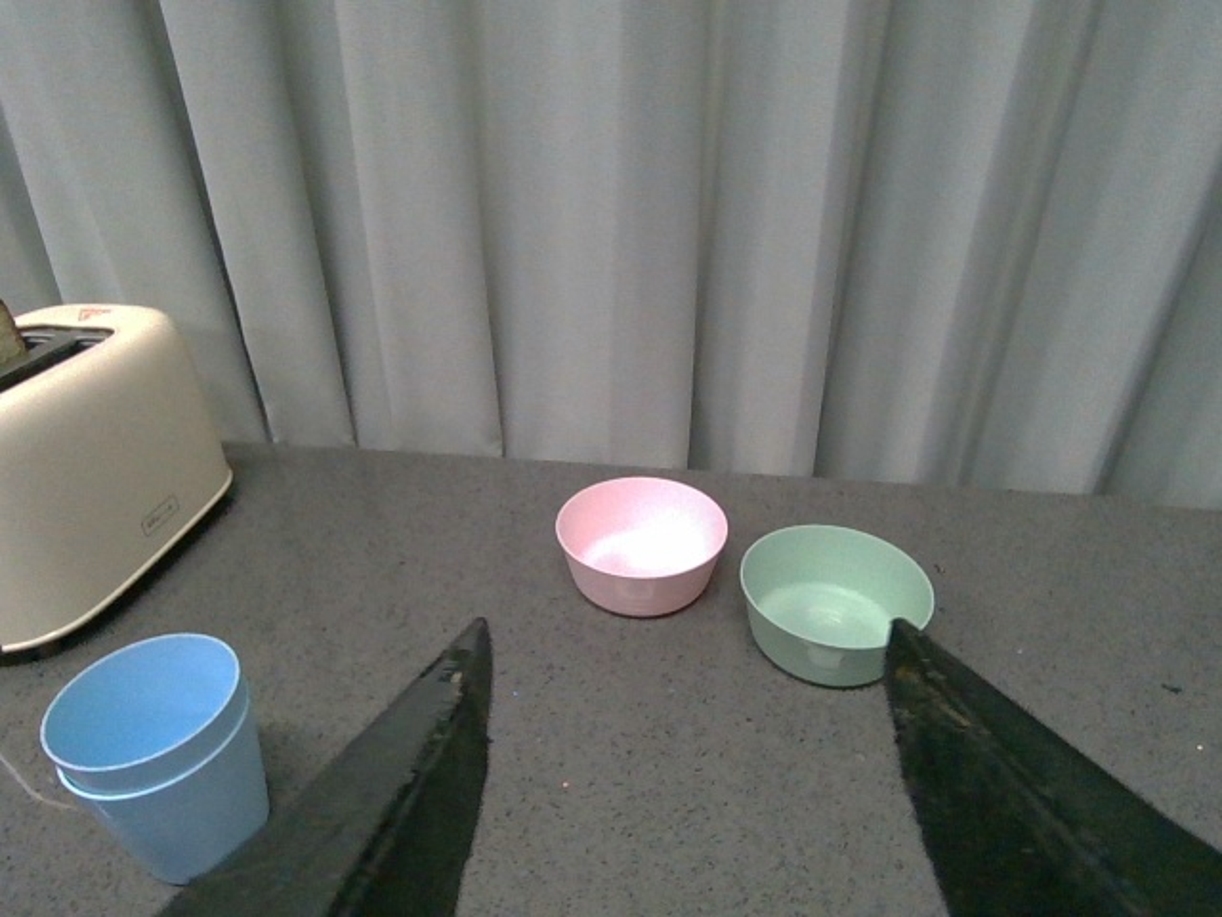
open gripper how much for the green bowl at <825, 587>? (Unit: centimetres) Leave out the unit. Answer: 11.5
